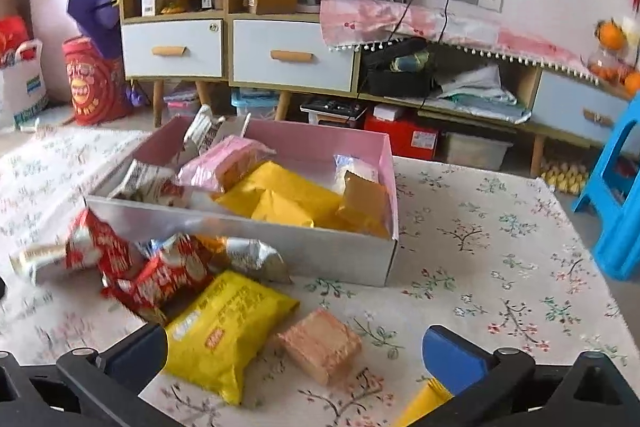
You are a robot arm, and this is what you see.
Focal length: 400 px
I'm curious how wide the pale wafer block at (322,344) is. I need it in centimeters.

4.5 centimeters.

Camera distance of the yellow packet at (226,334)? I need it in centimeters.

22.4 centimeters.

